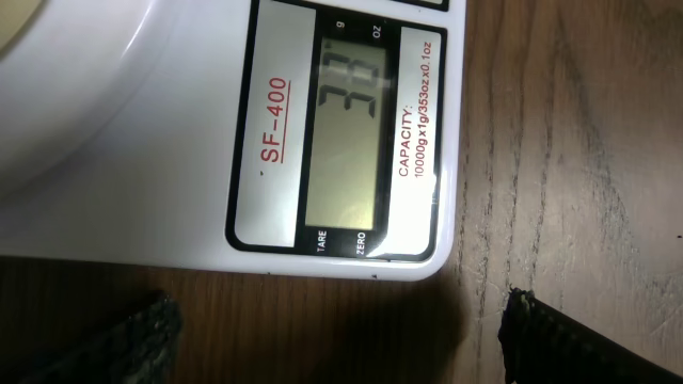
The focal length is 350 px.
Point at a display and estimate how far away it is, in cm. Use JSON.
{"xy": [352, 74], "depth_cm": 9.7}
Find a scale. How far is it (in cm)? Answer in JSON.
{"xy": [236, 143], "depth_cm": 9.0}
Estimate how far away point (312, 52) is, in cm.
9.5
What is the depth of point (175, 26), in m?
0.088
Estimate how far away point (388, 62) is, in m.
0.099
